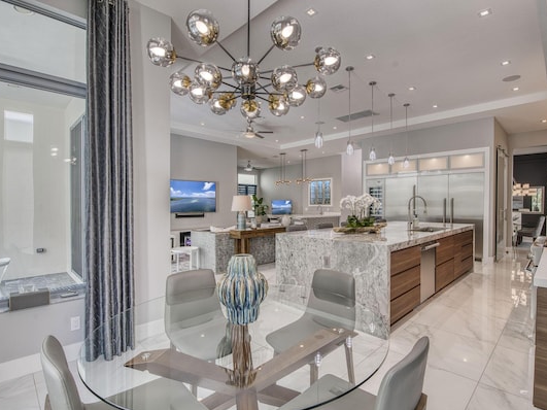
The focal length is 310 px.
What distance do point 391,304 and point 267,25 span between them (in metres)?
3.26

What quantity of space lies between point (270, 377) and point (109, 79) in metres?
2.55

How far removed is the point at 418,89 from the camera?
520 centimetres

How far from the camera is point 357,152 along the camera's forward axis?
429 inches

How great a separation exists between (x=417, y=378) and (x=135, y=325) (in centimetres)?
180

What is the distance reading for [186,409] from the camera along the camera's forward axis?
1247 millimetres

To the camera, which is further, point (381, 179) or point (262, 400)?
point (381, 179)

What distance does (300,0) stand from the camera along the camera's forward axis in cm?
301

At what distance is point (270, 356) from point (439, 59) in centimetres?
439

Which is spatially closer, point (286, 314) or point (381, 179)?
point (286, 314)

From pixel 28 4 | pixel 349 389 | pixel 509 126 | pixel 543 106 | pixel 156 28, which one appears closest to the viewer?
pixel 349 389

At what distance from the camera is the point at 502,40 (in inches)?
143

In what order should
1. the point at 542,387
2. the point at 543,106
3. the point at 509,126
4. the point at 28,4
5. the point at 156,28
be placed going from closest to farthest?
the point at 542,387 < the point at 28,4 < the point at 156,28 < the point at 543,106 < the point at 509,126

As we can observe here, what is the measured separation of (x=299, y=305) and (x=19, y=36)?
10.2 feet

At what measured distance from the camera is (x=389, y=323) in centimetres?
301

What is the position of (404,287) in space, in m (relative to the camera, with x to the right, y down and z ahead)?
(1.39, 0.88, 3.24)

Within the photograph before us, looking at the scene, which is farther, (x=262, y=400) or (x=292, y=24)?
(x=292, y=24)

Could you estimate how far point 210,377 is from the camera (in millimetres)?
1384

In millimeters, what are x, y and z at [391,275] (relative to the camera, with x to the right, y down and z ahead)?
(1164, 691, 2992)

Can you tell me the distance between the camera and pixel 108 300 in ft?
8.34

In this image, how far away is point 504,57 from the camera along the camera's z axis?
4031 millimetres

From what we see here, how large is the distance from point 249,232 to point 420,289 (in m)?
2.96

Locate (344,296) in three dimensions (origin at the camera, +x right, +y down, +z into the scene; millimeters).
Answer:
(525, 670, 2254)
